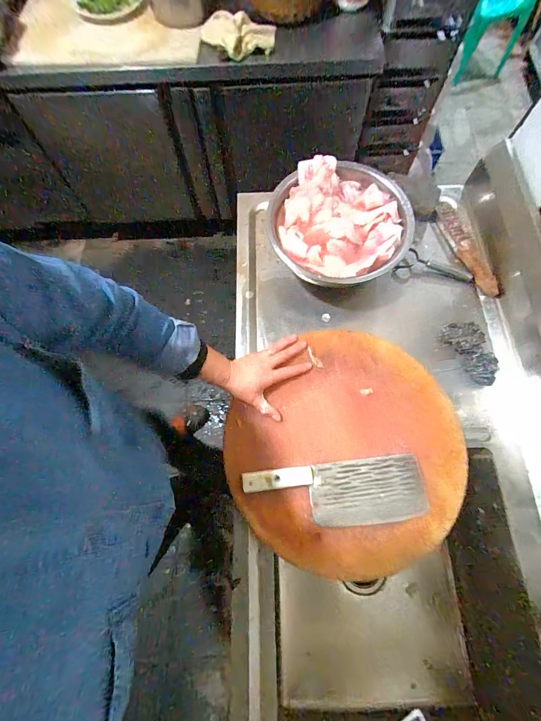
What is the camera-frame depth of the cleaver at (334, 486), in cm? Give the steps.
Edge pixels: (244, 492), (421, 471)
Real size parallel to the image plane: about 29.0 cm
Size in pixels = sqrt((421 - 244)^2 + (492 - 471)^2) = 178 px
Focal length: about 310 px
Distance from the camera = focal length * real size / size in pixels = 310 * 29.0 / 178 = 50.5 cm
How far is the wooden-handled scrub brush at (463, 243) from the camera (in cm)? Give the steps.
Edge pixels: (440, 200), (492, 298)
Real size parallel to the image plane: about 25.0 cm
Size in pixels = sqrt((492 - 440)^2 + (298 - 200)^2) = 111 px
Distance from the camera = focal length * real size / size in pixels = 310 * 25.0 / 111 = 69.8 cm
